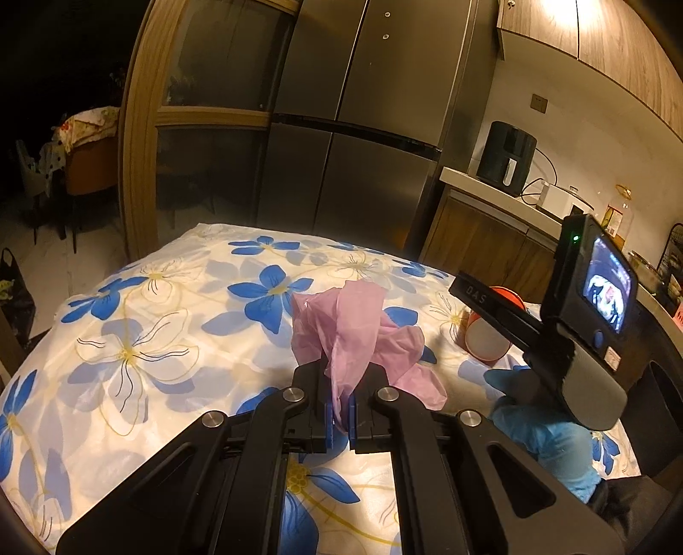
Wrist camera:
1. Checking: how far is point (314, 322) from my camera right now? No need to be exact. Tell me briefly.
11 cm or so.
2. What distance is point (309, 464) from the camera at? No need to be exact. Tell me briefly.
About 12 cm.
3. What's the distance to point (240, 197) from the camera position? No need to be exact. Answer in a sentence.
Its depth is about 114 cm.
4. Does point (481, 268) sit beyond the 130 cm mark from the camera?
No
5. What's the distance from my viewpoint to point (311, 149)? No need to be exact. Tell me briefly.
Looks like 87 cm.
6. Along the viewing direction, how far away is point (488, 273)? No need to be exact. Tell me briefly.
Looks like 80 cm.
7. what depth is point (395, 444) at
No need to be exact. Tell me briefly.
6 cm, roughly.
